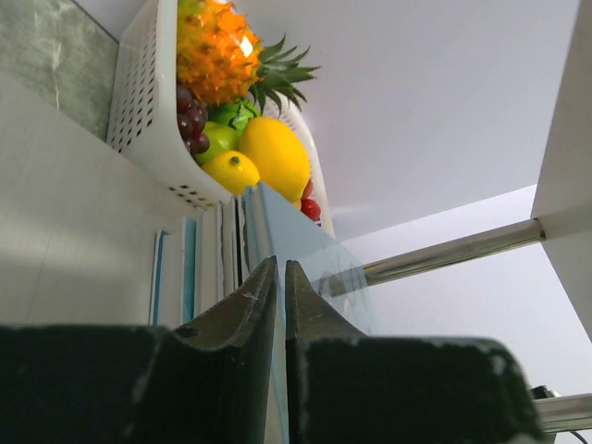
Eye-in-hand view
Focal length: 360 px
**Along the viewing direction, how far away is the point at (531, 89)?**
0.528 metres

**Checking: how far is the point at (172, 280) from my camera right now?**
0.223 metres

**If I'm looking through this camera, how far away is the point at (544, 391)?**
0.433 metres

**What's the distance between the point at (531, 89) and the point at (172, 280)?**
0.573 metres

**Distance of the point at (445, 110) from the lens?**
0.555 metres

